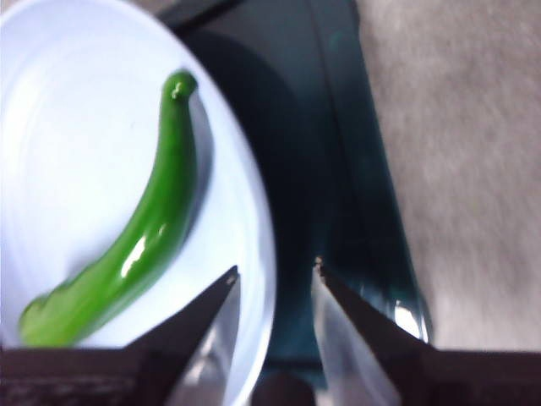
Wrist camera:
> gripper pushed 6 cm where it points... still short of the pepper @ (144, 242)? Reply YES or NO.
NO
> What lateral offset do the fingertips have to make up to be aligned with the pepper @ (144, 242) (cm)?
left: 5.3 cm
